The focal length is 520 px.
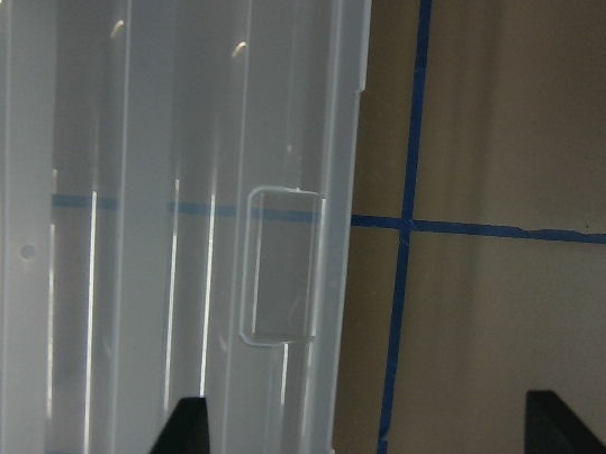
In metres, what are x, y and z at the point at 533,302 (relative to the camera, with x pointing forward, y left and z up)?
(0.474, -0.212, -0.070)

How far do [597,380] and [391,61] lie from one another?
1.157 ft

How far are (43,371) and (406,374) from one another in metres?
0.33

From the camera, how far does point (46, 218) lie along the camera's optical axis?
0.47 metres

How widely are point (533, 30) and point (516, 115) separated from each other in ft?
0.24

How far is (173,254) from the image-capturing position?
1.540 feet

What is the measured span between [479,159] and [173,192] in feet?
0.89

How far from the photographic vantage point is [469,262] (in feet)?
1.54

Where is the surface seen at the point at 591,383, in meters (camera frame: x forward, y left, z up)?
(0.483, -0.272, -0.148)

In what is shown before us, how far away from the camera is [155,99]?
453 millimetres

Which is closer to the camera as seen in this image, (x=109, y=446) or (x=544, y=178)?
(x=544, y=178)

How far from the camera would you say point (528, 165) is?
0.46 metres

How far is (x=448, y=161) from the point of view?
45.9cm

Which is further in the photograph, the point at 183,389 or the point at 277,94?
the point at 183,389

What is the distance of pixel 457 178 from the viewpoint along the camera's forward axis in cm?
46.1

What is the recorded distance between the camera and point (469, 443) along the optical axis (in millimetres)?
490

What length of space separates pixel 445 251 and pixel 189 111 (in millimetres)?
258

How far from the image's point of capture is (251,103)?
45.3cm

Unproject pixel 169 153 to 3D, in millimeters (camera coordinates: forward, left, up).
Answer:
(458, 116, 64)

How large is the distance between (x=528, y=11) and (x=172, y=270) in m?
0.39
